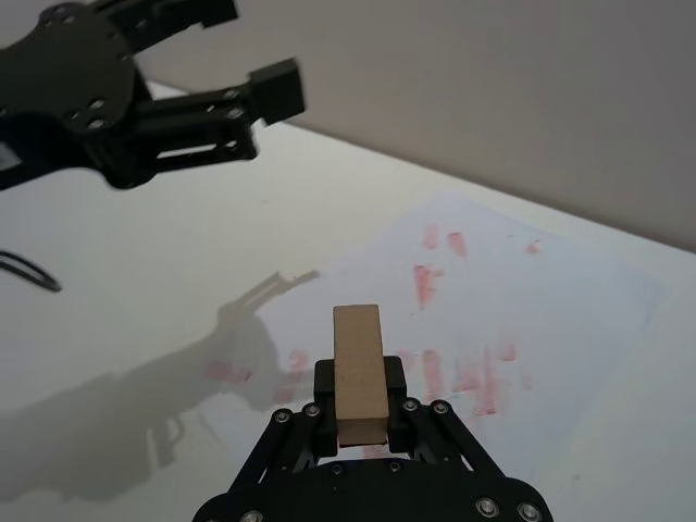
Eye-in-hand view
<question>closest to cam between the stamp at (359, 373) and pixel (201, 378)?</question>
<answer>The stamp at (359, 373)</answer>
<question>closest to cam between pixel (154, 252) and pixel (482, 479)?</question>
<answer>Pixel (482, 479)</answer>
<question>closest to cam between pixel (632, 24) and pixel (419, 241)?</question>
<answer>Pixel (632, 24)</answer>
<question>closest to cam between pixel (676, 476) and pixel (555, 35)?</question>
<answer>Pixel (676, 476)</answer>
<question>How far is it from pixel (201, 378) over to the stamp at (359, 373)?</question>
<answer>18.5 centimetres</answer>
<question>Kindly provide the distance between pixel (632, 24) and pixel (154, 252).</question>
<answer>40.5 centimetres</answer>
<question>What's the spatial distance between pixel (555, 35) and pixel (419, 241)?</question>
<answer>17.8 centimetres</answer>
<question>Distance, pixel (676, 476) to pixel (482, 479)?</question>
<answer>18.6 centimetres</answer>
